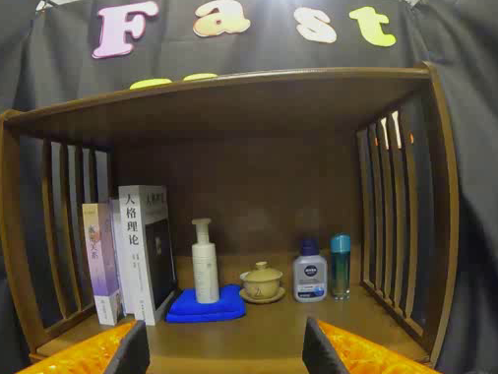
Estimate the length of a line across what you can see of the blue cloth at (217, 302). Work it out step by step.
Physical size ≈ 12.8 cm
Opposite edges: (169, 308), (243, 300)
Apparent size = √((243 - 169)² + (308 - 300)²) = 74 px
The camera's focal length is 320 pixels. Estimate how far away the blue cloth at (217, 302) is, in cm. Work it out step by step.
Depth = focal length · physical size / apparent size = 320 · 12.8 / 74 = 55.4 cm
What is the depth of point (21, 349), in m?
0.76
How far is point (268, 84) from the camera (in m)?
0.33
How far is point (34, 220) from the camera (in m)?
0.93
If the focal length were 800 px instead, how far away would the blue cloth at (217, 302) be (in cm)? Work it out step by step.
Depth = focal length · physical size / apparent size = 800 · 12.8 / 74 = 138.4 cm
